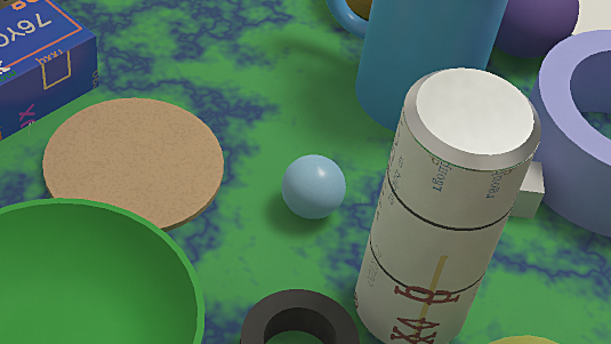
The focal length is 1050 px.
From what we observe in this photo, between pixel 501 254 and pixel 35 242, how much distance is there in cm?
22.3

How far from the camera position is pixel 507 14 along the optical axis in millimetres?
580

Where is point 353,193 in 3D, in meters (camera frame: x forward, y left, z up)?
(0.533, -0.025, -0.011)

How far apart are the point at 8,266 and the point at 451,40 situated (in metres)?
0.233

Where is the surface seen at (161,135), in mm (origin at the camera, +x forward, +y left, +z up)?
(539, 74, 19)

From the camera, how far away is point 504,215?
1.339 feet

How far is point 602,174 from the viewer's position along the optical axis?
19.91 inches

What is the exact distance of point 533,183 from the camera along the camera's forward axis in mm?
523

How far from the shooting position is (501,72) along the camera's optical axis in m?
0.606

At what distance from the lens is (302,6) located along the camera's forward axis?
624mm

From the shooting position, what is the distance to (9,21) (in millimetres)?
532

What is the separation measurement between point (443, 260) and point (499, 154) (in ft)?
0.196

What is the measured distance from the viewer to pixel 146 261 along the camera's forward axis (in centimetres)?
46.7
